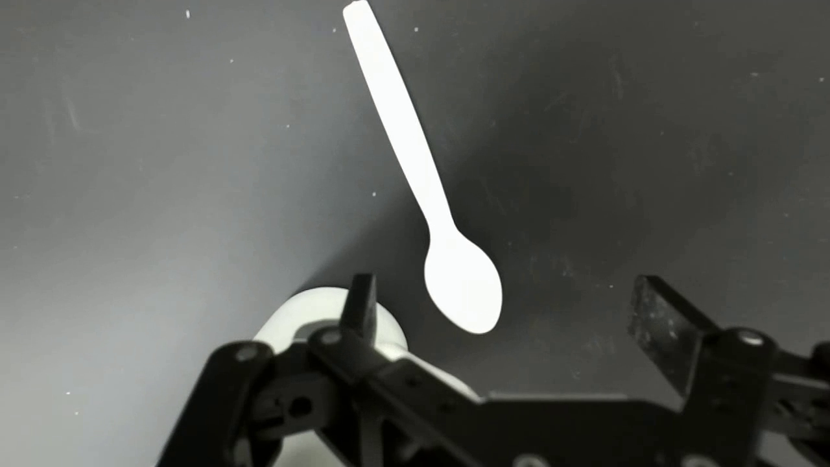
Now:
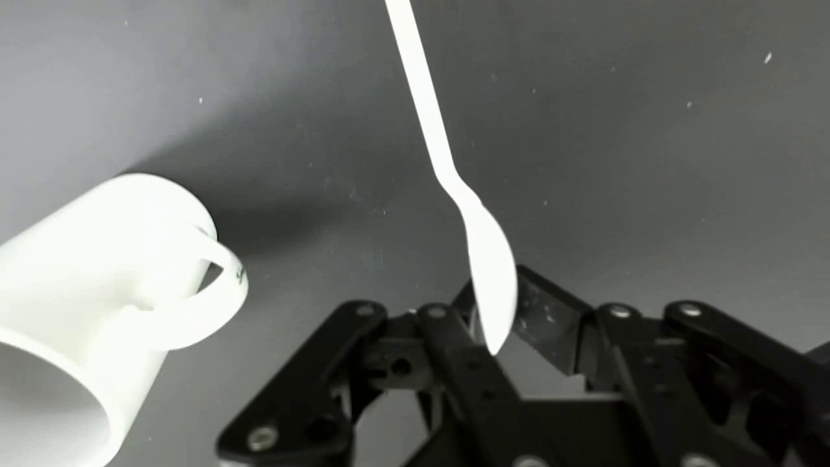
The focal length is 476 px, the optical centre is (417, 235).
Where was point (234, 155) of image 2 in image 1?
[416, 252]
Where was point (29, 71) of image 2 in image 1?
[197, 204]
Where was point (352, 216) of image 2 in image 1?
[568, 299]
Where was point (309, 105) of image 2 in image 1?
[501, 173]
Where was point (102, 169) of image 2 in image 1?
[276, 294]
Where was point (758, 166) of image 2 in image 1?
out of view
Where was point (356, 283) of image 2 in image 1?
[581, 381]
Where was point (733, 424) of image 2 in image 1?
on the gripper
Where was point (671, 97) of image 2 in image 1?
out of view
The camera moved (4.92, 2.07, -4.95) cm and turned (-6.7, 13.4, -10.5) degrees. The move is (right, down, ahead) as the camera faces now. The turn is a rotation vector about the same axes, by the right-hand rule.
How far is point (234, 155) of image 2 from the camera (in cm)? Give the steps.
Match in image 1: (416, 252)
Lens distortion: small
Without the rotation = (416, 252) rotated by (6.7, -13.4, 10.5) degrees = (305, 185)
Parallax in x = 305 - 234 = 71 px
Pixels from centre = 305 - 417 = -112 px
Depth = (focal length × move right - pixels from centre × move ahead) / parallax = (476 × 4.92 - (-112) × (-4.95)) / 71 = (2341.92 - 554.4) / 71 = 1787.52 / 71 = 25.2 cm
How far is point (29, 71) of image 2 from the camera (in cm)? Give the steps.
Match in image 1: (197, 204)
Lens distortion: small
Without the rotation = (197, 204) rotated by (6.7, -13.4, 10.5) degrees = (53, 80)
Parallax in x = 53 - 29 = 24 px
Pixels from centre = 53 - 417 = -364 px
Depth = (focal length × move right - pixels from centre × move ahead) / parallax = (476 × 4.92 - (-364) × (-4.95)) / 24 = (2341.92 - 1801.8) / 24 = 540.12 / 24 = 22.5 cm
